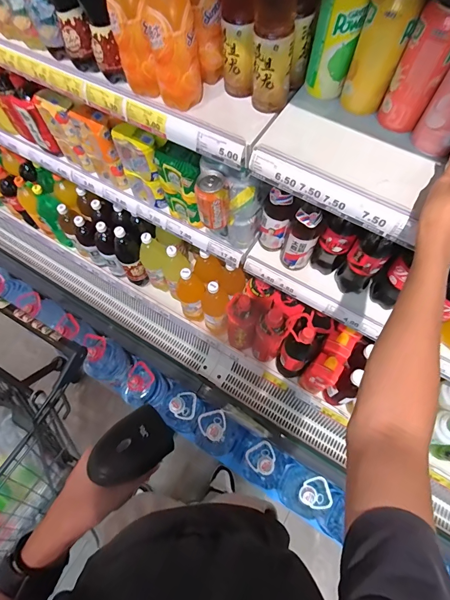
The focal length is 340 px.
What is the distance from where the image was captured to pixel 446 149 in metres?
0.482

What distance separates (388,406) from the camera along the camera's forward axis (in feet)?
1.142

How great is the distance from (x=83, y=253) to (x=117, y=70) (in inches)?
32.11

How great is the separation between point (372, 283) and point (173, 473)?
1088 millimetres

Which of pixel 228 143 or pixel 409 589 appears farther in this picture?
pixel 228 143

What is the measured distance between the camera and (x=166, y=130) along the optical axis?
1.942 ft

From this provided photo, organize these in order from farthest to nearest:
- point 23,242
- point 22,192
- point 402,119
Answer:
1. point 23,242
2. point 22,192
3. point 402,119

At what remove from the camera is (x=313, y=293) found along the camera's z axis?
2.621ft

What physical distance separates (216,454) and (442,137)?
3.970 ft

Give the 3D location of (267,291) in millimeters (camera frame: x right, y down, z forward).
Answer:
(121, -24, 958)

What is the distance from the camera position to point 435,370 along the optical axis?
1.181ft

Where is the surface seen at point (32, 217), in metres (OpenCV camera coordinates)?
(-0.707, -0.303, 1.242)

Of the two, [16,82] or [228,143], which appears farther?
[16,82]

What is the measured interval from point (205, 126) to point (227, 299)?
1.770 feet

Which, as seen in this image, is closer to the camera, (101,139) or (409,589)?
(409,589)

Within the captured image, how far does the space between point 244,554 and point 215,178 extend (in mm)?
569

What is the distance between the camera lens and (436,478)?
3.289 ft

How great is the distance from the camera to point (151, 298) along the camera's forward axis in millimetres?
1245

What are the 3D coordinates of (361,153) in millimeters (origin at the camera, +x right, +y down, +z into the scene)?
(213, -228, 528)

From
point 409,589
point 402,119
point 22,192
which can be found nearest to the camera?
point 409,589

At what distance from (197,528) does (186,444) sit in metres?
0.955

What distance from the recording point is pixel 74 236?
1199mm

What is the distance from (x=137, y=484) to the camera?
37.6 cm
